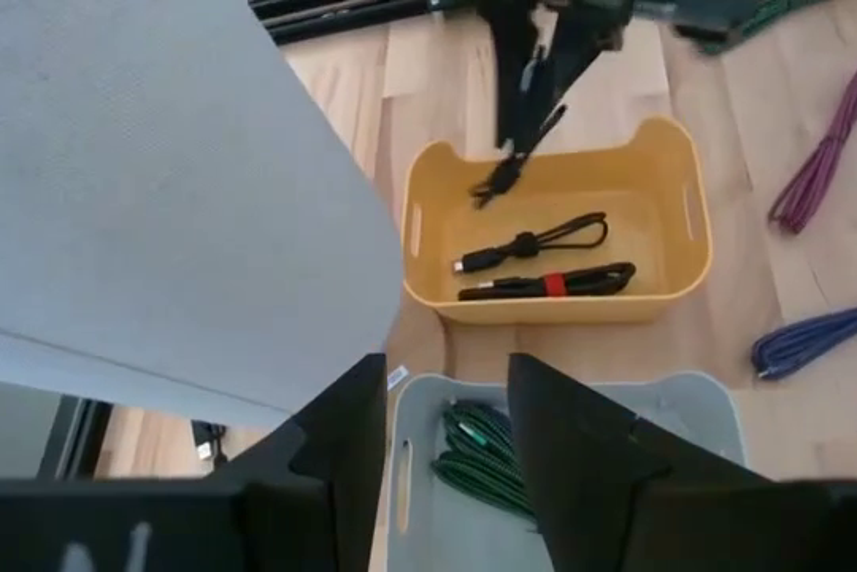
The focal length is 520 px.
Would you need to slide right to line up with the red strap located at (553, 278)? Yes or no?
Yes.
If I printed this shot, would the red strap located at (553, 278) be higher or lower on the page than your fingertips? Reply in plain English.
The red strap located at (553, 278) is higher in the shot.
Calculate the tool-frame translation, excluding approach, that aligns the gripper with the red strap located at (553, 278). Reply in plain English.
Go 10.3 cm right and 7.0 cm down.
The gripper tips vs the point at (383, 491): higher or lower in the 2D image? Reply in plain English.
In the 2D image, the gripper tips appear higher than the point at (383, 491).
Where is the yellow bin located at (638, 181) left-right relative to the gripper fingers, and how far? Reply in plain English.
It's 17.8 cm right.
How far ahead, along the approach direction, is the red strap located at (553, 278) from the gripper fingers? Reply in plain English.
Around 27.7 cm to go.
